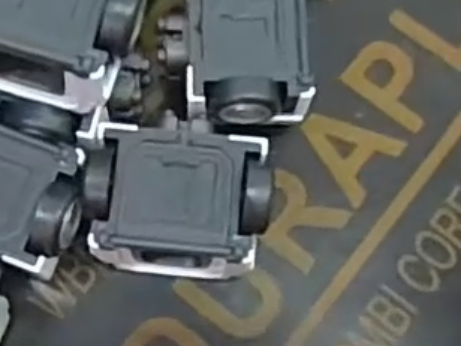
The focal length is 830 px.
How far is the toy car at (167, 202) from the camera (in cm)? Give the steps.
Endpoints: (85, 195), (273, 195)
True size ≈ 6.5 cm
Size in pixels = 273 − 85 = 188 px
Depth = focal length × true size / size in pixels = 830 × 6.5 / 188 = 28.7 cm
